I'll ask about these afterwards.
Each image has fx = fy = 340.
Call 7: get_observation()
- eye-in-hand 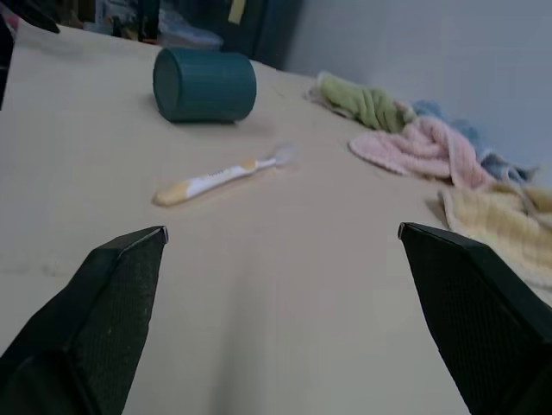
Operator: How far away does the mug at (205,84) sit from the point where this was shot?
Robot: 363 millimeters
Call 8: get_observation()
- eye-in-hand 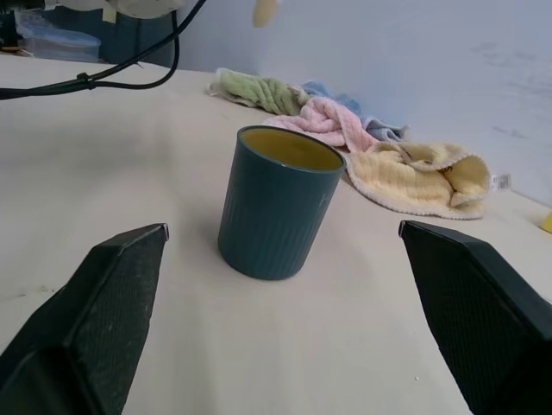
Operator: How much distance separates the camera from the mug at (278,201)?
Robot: 228 millimeters
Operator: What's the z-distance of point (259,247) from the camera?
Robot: 245 millimeters
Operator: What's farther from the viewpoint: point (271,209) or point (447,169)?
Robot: point (447,169)
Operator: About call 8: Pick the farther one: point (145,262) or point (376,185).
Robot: point (376,185)
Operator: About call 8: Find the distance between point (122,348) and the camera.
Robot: 69 millimeters
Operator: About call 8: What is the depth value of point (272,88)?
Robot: 707 millimeters
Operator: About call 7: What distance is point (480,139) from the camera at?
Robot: 713 millimeters
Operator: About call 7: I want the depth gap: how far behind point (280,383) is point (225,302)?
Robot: 32 millimeters
